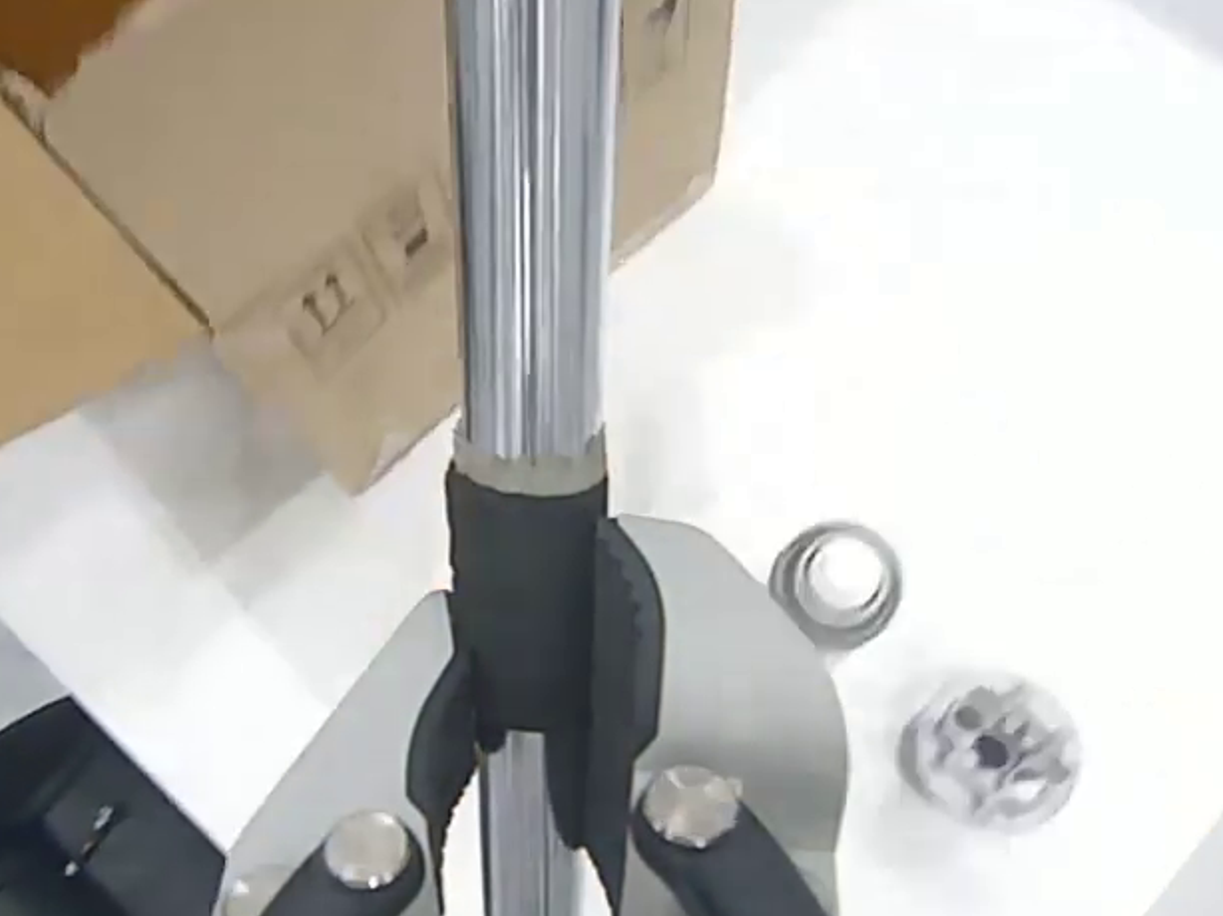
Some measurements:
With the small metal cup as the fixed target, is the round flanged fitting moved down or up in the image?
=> up
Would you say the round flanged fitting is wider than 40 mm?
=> yes
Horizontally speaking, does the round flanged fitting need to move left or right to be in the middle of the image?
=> left
